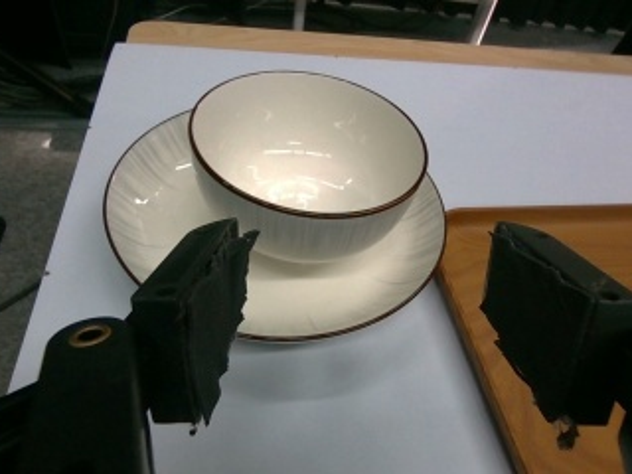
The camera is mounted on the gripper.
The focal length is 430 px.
**Question:** Does the plate located at <342, 287> appear deeper in the image than the spot at pixel <589, 202>? Answer in JSON.
**Answer:** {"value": false}

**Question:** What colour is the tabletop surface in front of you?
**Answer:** Mostly white

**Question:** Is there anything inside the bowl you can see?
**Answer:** No, the bowl is empty.

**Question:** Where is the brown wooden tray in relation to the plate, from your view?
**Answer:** The tray is next to the plate, on its right.

**Question:** Tell me if the spot at pixel <524, 455> is beyond 24 cm from the camera. Answer in JSON.
**Answer:** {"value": false}

